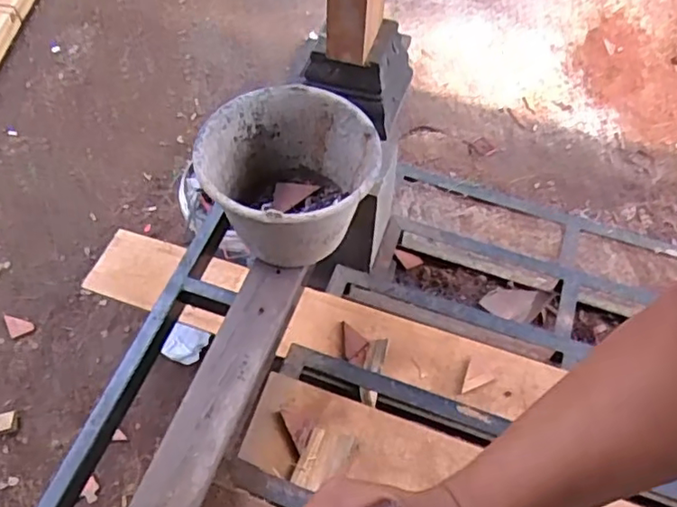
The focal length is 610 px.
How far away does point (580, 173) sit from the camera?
6.708ft

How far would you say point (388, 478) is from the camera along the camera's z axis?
109.6 centimetres

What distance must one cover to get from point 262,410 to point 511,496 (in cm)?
87.6

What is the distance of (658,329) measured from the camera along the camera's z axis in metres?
0.391

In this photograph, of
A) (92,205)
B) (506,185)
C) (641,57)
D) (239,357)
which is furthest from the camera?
(641,57)

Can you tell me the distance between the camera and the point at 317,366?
1.235 meters

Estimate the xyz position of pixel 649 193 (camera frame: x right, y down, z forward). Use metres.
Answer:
(0.981, -0.189, 1.989)

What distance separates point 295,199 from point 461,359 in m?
0.559

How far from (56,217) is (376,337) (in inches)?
40.20

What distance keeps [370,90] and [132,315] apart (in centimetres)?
92.5

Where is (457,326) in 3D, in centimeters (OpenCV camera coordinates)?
(28.3, 17.5, 146.8)

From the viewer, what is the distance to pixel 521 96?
2.216 m

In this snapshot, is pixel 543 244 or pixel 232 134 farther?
pixel 543 244

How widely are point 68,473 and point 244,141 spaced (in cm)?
59.3

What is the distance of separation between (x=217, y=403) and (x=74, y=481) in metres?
0.236

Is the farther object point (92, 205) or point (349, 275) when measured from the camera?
point (92, 205)

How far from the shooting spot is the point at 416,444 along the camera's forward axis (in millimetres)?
1136

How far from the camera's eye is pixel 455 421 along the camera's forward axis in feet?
4.041

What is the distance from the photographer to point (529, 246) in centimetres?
183.5

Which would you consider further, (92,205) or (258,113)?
(92,205)

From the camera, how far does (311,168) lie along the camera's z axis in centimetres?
112.2

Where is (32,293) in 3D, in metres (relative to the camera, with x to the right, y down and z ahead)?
(-0.862, 0.111, 1.681)

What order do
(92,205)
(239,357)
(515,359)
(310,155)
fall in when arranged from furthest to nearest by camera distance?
(92,205) → (515,359) → (310,155) → (239,357)
